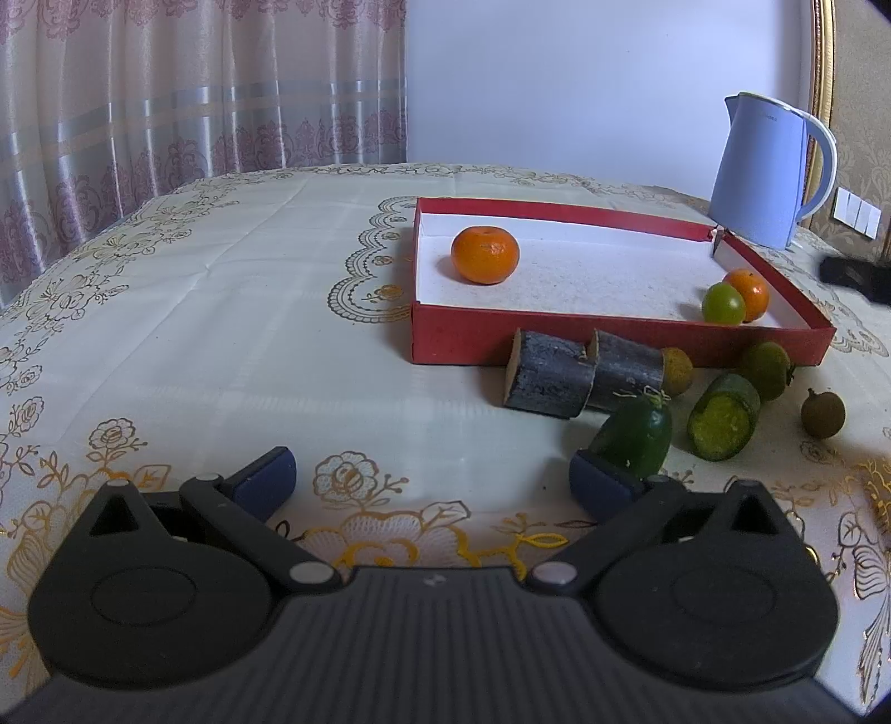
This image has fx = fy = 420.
For the blue electric kettle to be deleted by the crop, which half of the frame should be trimmed off, right or left?
right
From the camera's view, which side of the green tomato near (x=722, y=302) faces away from the dimpled big orange near (x=484, y=252), right or left, so a sideways reach there won't hit the dimpled big orange near (x=484, y=252)?
right
Suppose the robot is aiming for the dimpled big orange near (x=484, y=252) but is positioned above the blue electric kettle by mistake. To fix this, should it move right or left?
left
Dragging both straight at the camera, does the blue electric kettle reach it after the dimpled big orange near (x=484, y=252)?
yes
For an observer way out past the blue electric kettle and the green tomato near (x=722, y=302), facing the camera, which would be the foreground object, the blue electric kettle or the green tomato near (x=722, y=302)?
the blue electric kettle
